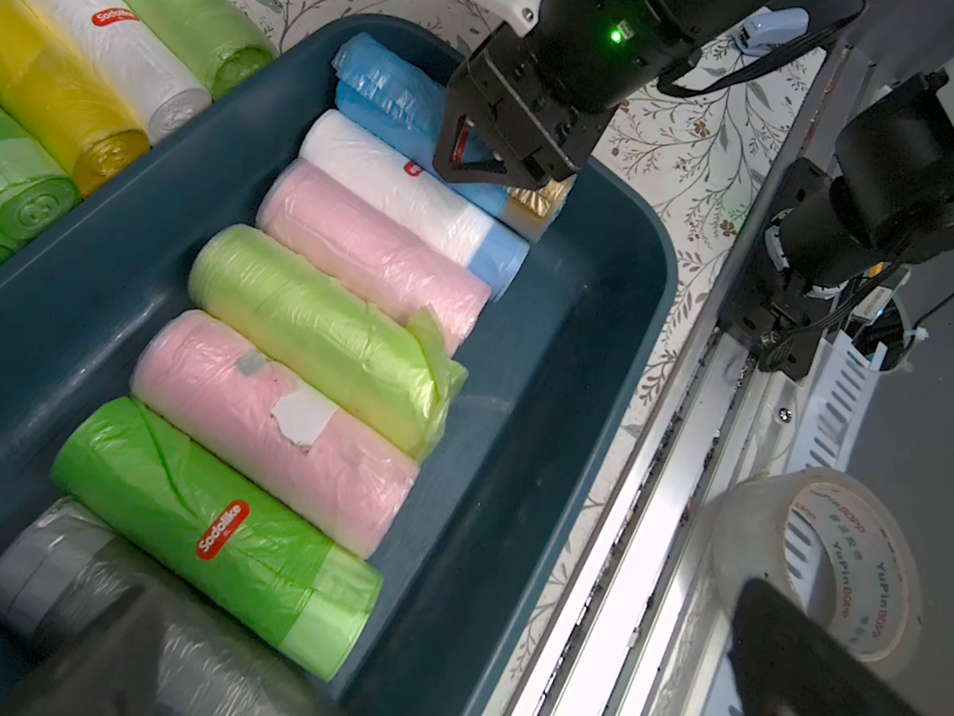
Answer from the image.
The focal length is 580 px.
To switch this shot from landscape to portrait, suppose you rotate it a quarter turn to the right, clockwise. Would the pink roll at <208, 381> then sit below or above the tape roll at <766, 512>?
above
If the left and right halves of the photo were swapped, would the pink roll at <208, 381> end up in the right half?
yes
